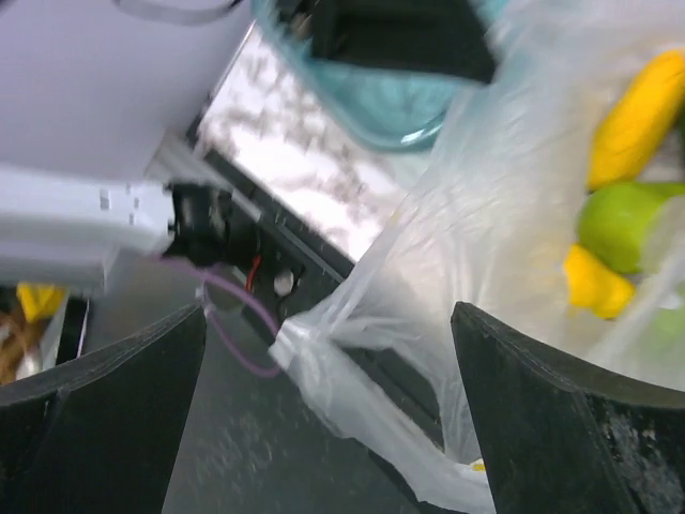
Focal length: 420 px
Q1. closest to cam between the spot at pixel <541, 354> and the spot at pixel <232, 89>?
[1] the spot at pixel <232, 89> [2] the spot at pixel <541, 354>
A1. 2

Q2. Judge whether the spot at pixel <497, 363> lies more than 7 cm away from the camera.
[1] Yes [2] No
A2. 1

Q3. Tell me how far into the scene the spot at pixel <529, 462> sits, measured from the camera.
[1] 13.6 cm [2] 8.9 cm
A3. 2

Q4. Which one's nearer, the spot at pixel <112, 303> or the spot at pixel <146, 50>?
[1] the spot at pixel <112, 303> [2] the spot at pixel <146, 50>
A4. 2

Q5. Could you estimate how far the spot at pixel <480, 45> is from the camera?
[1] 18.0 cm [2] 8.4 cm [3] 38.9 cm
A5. 1

